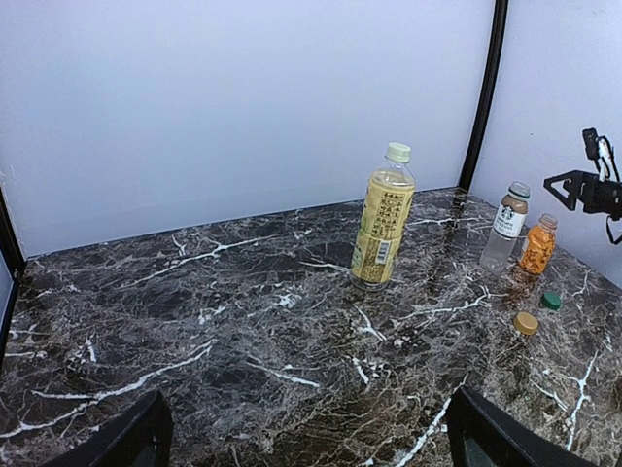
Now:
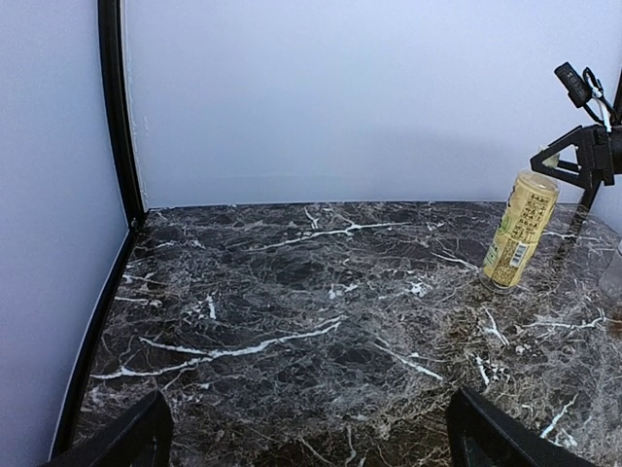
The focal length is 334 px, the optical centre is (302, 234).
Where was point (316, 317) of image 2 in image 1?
[188, 345]
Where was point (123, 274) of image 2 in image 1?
[10, 330]
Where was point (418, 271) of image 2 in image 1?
[286, 283]
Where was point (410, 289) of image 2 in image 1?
[278, 302]
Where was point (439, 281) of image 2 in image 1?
[308, 289]
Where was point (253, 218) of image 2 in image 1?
[123, 254]
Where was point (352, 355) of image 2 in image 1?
[226, 377]
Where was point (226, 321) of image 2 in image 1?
[106, 362]
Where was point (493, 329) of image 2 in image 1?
[367, 327]
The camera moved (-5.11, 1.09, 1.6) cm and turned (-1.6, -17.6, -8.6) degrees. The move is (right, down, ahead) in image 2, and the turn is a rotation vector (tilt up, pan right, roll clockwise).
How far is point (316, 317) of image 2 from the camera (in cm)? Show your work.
In image 1: (188, 345)
Lens distortion: too large to triangulate
Depth by eye ≈ 37.6 cm
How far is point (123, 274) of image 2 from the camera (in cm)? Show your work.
In image 1: (10, 330)
Lens distortion: too large to triangulate
Depth by eye ≈ 41.2 cm
